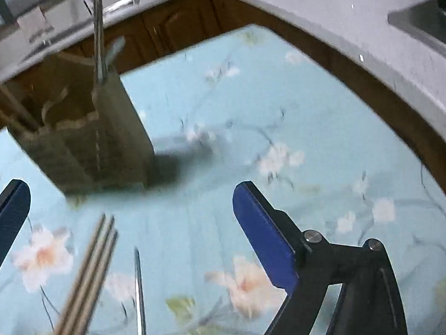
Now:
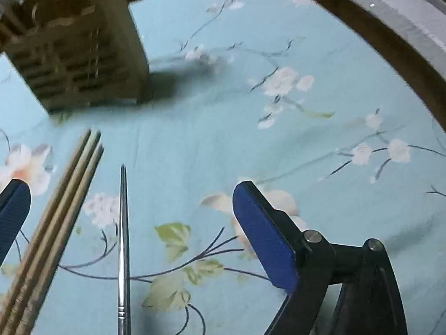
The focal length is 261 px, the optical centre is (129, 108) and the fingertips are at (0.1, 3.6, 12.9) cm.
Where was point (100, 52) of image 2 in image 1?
[107, 149]
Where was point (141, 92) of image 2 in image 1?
[147, 175]
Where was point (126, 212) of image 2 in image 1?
[141, 289]
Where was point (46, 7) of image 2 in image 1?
[54, 108]
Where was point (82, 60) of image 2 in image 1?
[92, 156]
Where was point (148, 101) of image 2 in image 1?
[154, 185]
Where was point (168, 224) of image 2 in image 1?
[176, 297]
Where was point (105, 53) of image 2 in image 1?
[112, 150]
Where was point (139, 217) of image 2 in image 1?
[151, 293]
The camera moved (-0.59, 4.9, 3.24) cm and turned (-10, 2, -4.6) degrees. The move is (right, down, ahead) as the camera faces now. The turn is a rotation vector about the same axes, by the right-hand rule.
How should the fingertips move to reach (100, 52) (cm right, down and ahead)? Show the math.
In image 1: (107, 149)
Lens distortion: small
Without the rotation = (107, 149) rotated by (10, -2, 4.6) degrees = (97, 101)
Disparity in y = 101 - 52 = 49 px
Pixels from centre = 101 - 108 = -7 px
Depth = (focal length × move down - pixels from centre × move ahead) / disparity = (261 × 4.9 - (-7) × 3.24) / 49 = (1278.9 - (-22.68)) / 49 = 1301.58 / 49 = 26.6 cm
Right of the camera ≈ -3.1 cm
Down from the camera ≈ -5.9 cm
Offset = (right, down, depth) - fingertips = (-3.1, -5.9, 26.6) - (0.1, 3.6, 12.9) = (-3.2, -9.5, 13.7) cm
Between the fingers? no
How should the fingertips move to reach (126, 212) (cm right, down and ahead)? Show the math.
In image 1: (141, 289)
Lens distortion: too large to triangulate
Estimated depth ≈ 19.4 cm
Right of the camera ≈ -0.2 cm
Down from the camera ≈ 8.2 cm
Offset = (right, down, depth) - fingertips = (-0.2, 8.2, 19.4) - (0.1, 3.6, 12.9) = (-0.3, 4.6, 6.5) cm
Between the fingers? no
